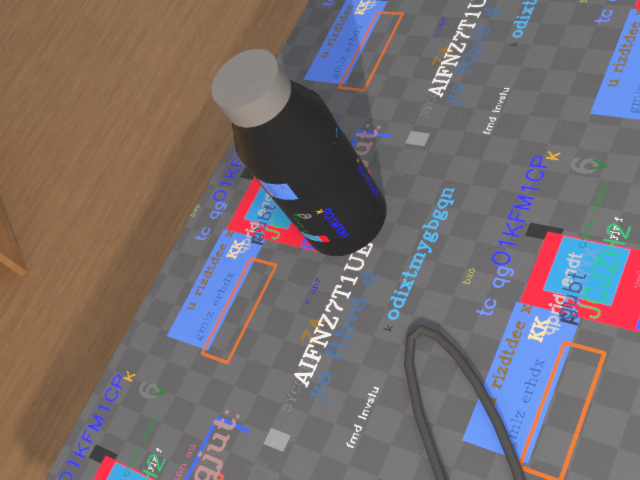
Based on this photo, what's the distance between the surface at (x=46, y=411) and the bottle at (x=299, y=154)?
130.2 centimetres.
I want to know how far the bottle at (x=299, y=154) is from the camera.
36.0 centimetres.
What is the depth separation between the surface at (x=265, y=82) and the surface at (x=317, y=222), the farther of the two?
5.6 centimetres.
How distant is the surface at (x=74, y=458) from the surface at (x=265, y=82)?
21.5 centimetres.
What's the z-distance of the surface at (x=83, y=161) from the camera?
182.8 centimetres.
Measure how far the surface at (x=83, y=161) and the surface at (x=291, y=89) are from each other.
155.4 centimetres.
If I drew a straight line from the surface at (x=367, y=399) to the surface at (x=317, y=222), how long would it be?
8.3 centimetres.
how far behind the surface at (x=367, y=399), depth-wise, is the surface at (x=46, y=411)?
114.5 centimetres.
